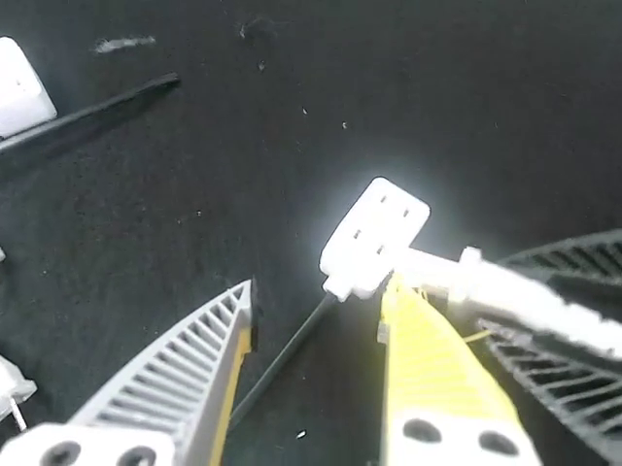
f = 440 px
Now determine: the white outlet socket at (376, 237) or the surface at (596, 104), which is farther from the camera? Tell me briefly.
Looks like the surface at (596, 104).

Now determine: the surface at (301, 349) or the surface at (244, 58), which is farther from the camera? Tell me briefly.
Looks like the surface at (244, 58).

Now determine: the surface at (432, 334) or the surface at (82, 78), which is farther from the camera? Tell me briefly.
Looks like the surface at (82, 78).

Now determine: the surface at (498, 363) or the surface at (553, 70), which is farther from the camera? Tell me briefly.
Looks like the surface at (553, 70).

What is the true 3D distance from the surface at (432, 334) to the white outlet socket at (376, 237)? Use inches. Tell me briefly.
About 3.7 in.

